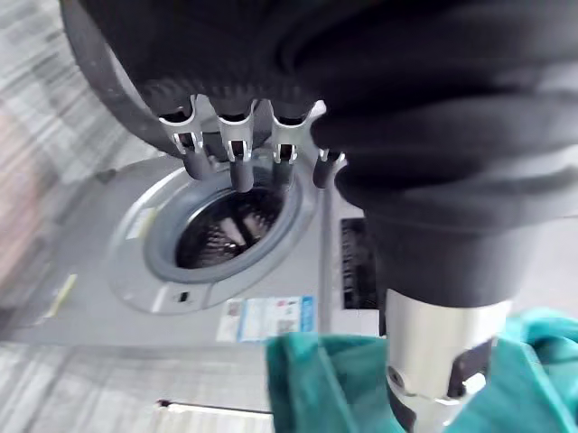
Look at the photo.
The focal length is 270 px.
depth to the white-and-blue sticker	36 centimetres
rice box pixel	Can't see any rice box
